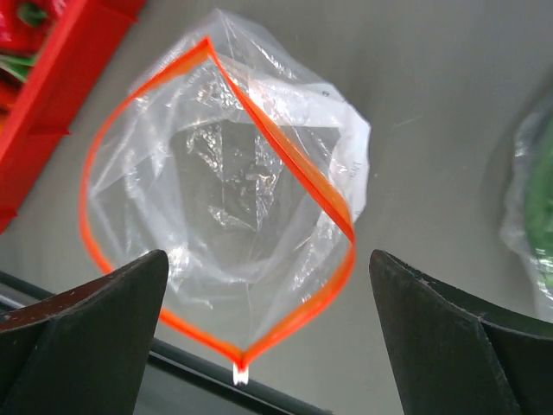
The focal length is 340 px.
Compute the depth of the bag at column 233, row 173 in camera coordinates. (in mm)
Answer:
326
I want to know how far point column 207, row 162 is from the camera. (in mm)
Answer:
333
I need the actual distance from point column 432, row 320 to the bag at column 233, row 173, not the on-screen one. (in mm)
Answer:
258
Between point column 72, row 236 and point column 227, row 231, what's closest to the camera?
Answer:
point column 227, row 231
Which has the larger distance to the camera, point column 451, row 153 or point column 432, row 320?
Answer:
point column 451, row 153
